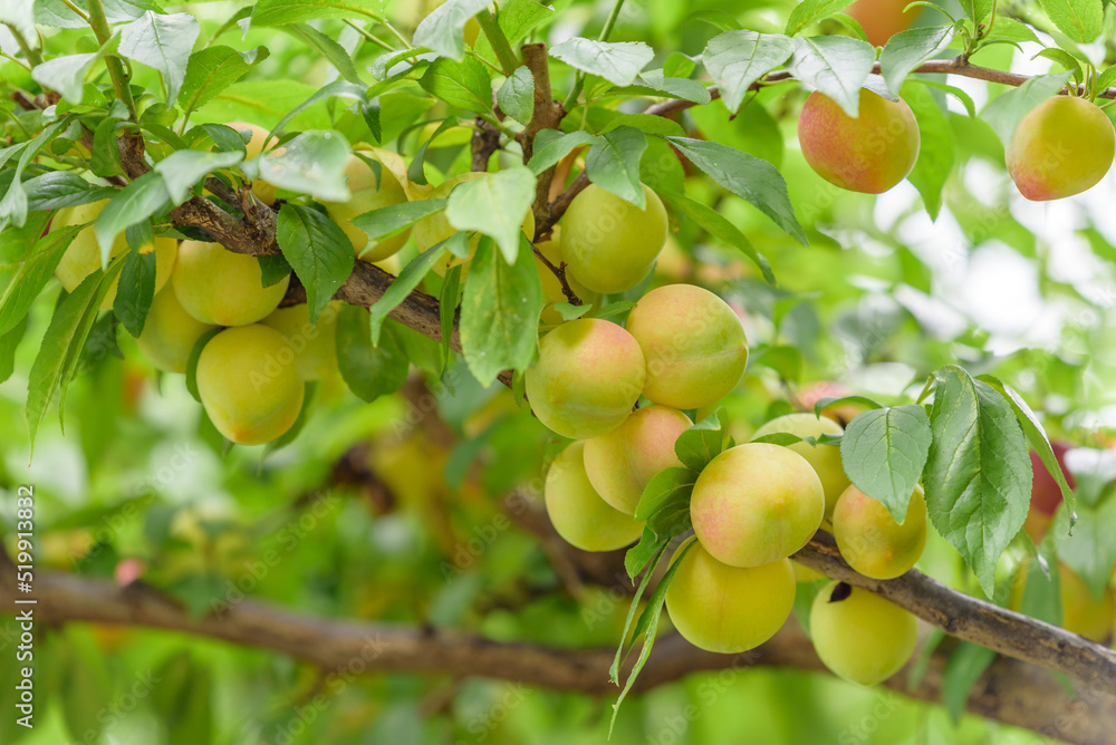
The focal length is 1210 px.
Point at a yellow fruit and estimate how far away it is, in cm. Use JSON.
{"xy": [728, 601], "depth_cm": 40.0}
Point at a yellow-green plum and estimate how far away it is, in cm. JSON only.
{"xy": [756, 504], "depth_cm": 37.3}
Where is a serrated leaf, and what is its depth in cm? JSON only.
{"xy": [977, 471], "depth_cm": 37.8}
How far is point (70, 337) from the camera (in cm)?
40.9
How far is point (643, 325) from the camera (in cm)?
40.0
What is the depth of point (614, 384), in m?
0.375
